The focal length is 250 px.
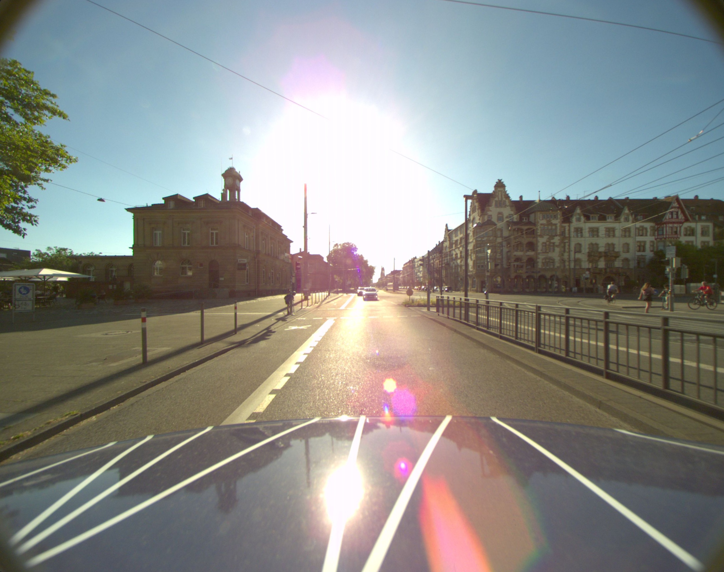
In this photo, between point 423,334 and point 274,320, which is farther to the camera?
point 274,320

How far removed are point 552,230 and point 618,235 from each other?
635 inches

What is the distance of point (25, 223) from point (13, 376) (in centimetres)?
1497

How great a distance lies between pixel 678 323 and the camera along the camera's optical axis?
36.5 feet

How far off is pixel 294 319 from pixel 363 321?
3.62 meters

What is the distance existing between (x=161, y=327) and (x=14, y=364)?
5.19 metres

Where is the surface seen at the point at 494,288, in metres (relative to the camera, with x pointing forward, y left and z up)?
(57.25, -29.51, 0.08)

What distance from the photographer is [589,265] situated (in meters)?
56.9

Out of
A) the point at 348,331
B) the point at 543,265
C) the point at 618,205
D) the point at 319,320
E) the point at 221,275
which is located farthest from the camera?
the point at 618,205

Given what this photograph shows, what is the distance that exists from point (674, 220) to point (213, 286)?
3561 inches

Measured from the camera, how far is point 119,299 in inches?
859

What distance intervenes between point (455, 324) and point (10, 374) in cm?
1139

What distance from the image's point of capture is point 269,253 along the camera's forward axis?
1488 inches

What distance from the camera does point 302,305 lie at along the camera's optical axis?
21926 millimetres

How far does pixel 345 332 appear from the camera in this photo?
921cm

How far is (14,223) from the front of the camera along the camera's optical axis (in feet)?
40.5

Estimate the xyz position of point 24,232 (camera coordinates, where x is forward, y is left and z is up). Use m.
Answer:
(12.93, 17.23, 2.88)

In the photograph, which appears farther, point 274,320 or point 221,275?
point 221,275

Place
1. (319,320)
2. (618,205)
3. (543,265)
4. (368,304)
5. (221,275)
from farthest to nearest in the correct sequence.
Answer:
(618,205)
(543,265)
(221,275)
(368,304)
(319,320)

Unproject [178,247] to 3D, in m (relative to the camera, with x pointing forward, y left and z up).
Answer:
(29.35, 21.32, 4.81)

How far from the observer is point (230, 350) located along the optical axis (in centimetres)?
680

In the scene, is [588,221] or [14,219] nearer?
[14,219]

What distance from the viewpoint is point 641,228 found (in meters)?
57.1
